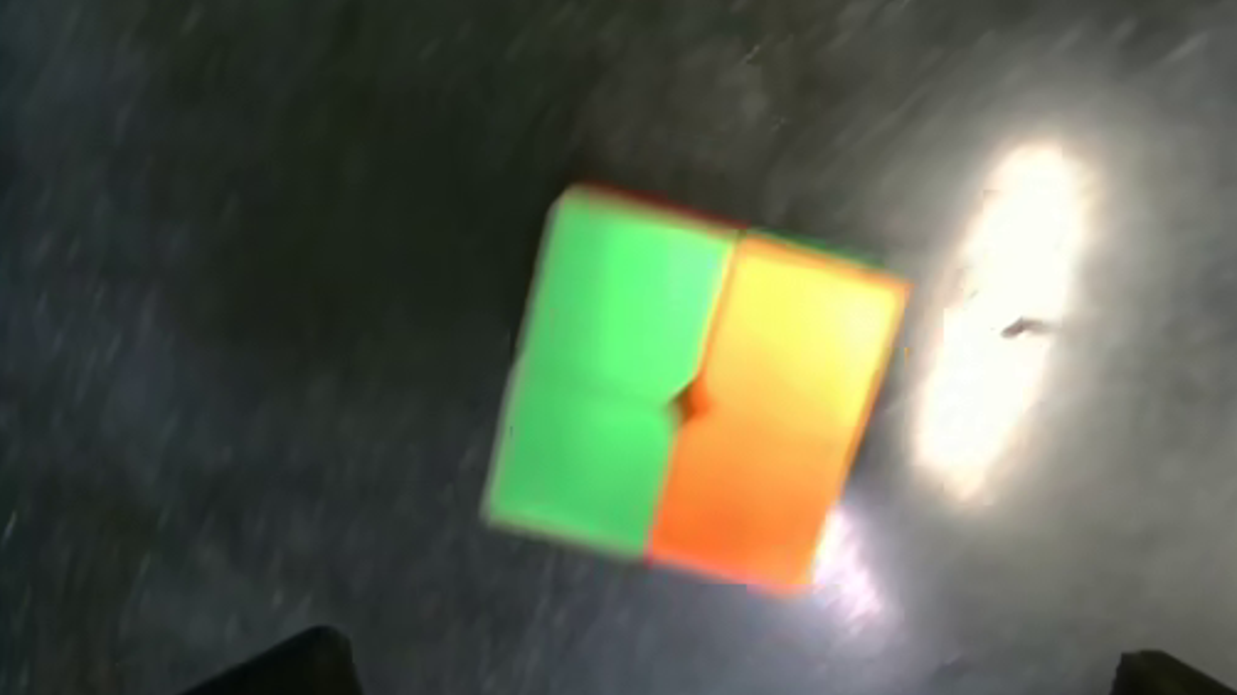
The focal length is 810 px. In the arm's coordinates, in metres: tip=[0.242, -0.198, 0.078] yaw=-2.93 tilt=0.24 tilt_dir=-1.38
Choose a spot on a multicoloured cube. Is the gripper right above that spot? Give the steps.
Multicoloured cube: pixel (693, 415)
Spot straight below the gripper: (746, 532)
Offset right in the picture ≈ -0.009 m
Offset up in the picture ≈ 0.020 m
Picture right, in the arm's axes = (cos(yaw), sin(yaw)) = (cos(-2.93), sin(-2.93)) = (-0.978, -0.210)
Picture up, in the arm's axes = (-sin(yaw), cos(yaw)) = (0.210, -0.978)
Move = offset right × picture right + offset up × picture up = -0.009 × (-0.978, -0.210) + 0.020 × (0.210, -0.978) = (0.013, -0.018) m
Goal = tip + move = (0.242, -0.198) + (0.013, -0.018) = (0.255, -0.216) m
Distance to move = √(0.013² + (-0.018)²) = 0.022 m
Lined up (within 0.02 m)? 0.022 ≥ 0.02, so no
